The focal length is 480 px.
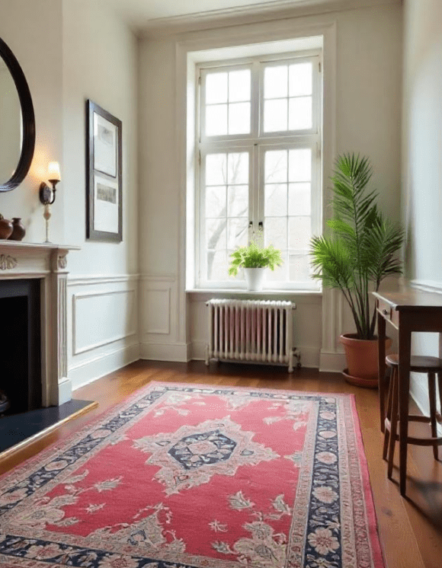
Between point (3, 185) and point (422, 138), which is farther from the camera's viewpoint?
point (422, 138)

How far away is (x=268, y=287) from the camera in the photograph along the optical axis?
4770 mm

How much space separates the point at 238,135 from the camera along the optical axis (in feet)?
16.1

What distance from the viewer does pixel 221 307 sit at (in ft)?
15.0

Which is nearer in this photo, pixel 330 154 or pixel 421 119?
pixel 421 119

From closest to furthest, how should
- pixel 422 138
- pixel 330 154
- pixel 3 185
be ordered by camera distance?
pixel 3 185 < pixel 422 138 < pixel 330 154

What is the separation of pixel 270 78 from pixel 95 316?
2909 mm

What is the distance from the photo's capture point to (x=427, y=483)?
7.15 ft

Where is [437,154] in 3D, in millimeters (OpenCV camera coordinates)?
(1291, -778, 2971)

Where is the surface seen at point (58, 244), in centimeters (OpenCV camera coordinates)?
(-106, -25, 309)

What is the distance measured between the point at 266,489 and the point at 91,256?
255 cm

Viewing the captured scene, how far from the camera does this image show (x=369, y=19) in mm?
4344

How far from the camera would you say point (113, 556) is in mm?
1541

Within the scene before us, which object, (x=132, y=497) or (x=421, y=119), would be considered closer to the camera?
(x=132, y=497)

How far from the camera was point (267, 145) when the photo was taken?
482 centimetres

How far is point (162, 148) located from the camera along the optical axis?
4.83 meters

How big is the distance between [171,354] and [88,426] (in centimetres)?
203

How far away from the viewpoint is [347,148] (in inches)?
173

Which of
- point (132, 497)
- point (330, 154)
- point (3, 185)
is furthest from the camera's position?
point (330, 154)

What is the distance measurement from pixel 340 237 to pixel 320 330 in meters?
0.87

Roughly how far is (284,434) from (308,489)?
26.5 inches

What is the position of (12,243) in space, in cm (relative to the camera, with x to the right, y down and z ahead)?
(-116, -23, 264)

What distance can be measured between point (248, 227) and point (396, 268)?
59.0 inches
